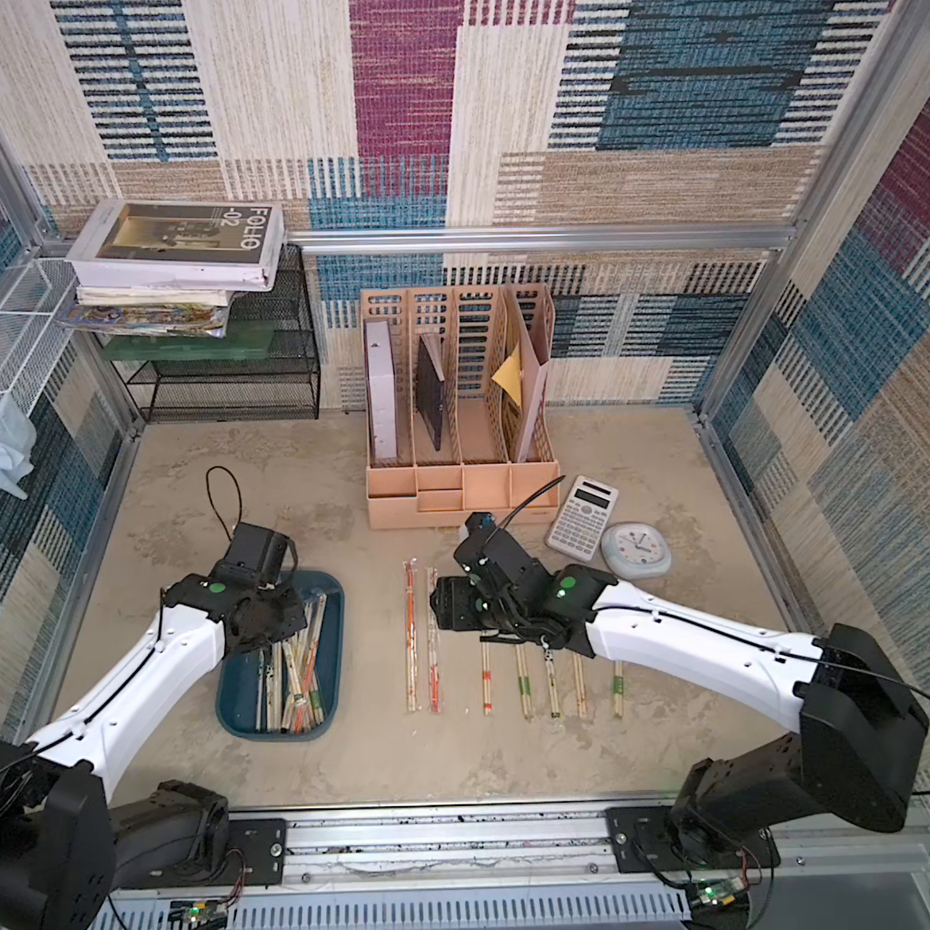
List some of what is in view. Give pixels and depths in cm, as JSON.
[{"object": "pink desk file organizer", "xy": [459, 417], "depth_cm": 120.2}, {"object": "black notebook in organizer", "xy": [429, 357], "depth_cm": 107.3}, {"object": "yellow paper folder", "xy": [509, 377], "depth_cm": 91.6}, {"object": "white binder in organizer", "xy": [381, 370], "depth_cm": 100.9}, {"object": "green folder on rack", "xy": [234, 344], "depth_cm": 97.0}, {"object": "white folio book", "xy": [118, 244], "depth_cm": 84.2}]
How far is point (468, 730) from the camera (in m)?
0.85
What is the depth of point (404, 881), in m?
0.74
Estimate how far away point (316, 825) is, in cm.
78.3
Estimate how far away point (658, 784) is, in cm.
81.5
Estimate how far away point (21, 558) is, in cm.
91.9
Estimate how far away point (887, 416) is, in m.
0.82
